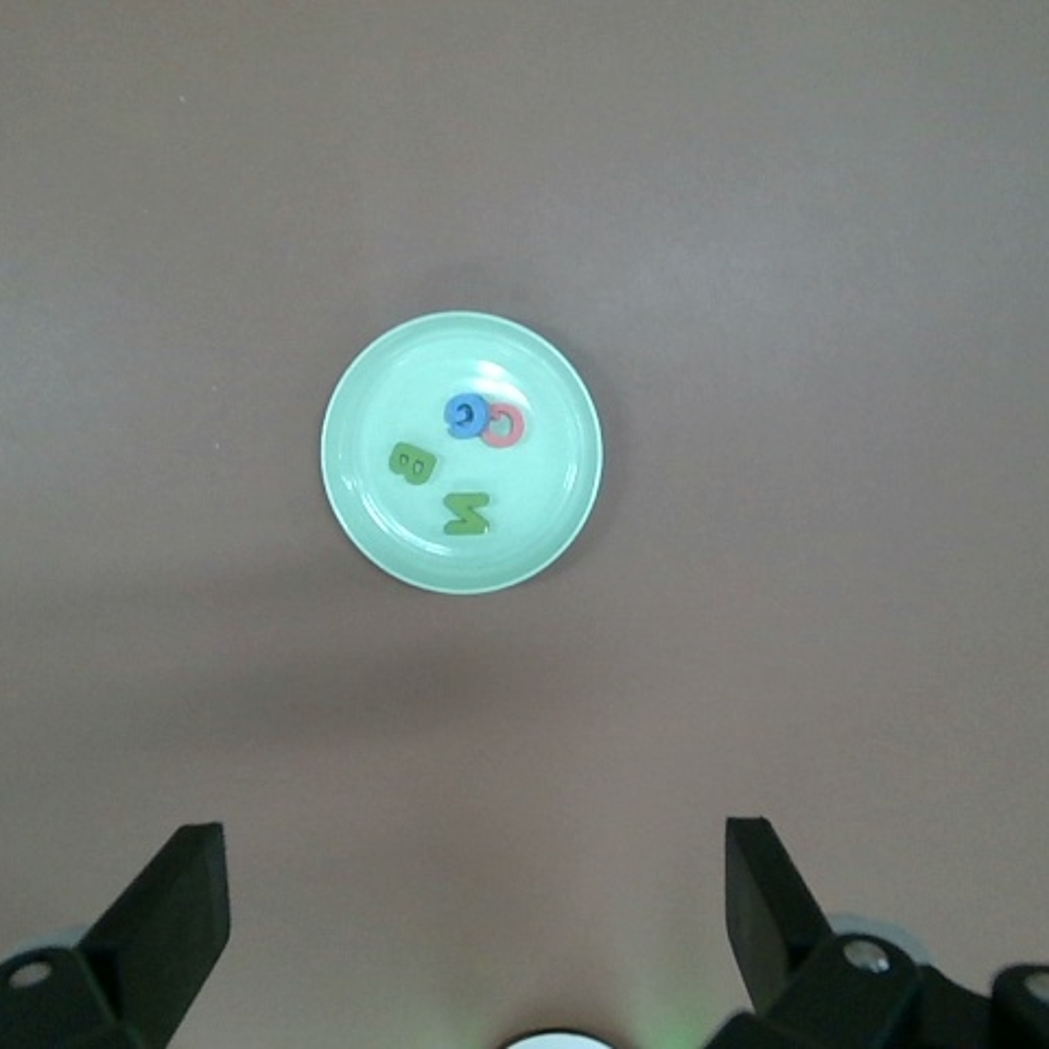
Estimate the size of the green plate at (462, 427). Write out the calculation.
Real size ~ 19.6 cm
Edges: (362, 354), (560, 551)
Apparent size = sqrt((560 - 362)**2 + (551 - 354)**2) = 279 px
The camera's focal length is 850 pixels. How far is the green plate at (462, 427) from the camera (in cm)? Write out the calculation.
Distance = focal length * real size / apparent size = 850 * 19.6 / 279 = 59.7 cm
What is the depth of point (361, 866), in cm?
66.9
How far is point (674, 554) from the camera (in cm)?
62.7
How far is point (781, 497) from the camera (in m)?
0.62
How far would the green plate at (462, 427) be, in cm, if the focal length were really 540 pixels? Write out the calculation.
Distance = focal length * real size / apparent size = 540 * 19.6 / 279 = 37.9 cm
